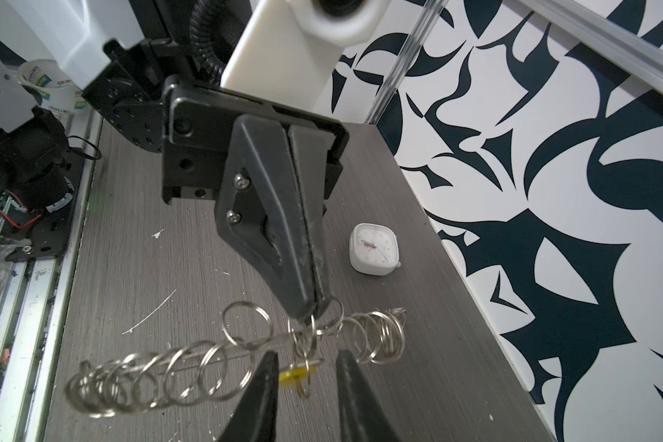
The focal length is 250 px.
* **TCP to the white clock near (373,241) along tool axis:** 37 cm
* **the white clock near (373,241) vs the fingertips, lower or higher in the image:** higher
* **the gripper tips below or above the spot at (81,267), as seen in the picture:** below
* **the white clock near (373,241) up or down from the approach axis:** down
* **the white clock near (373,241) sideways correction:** 13 cm to the right
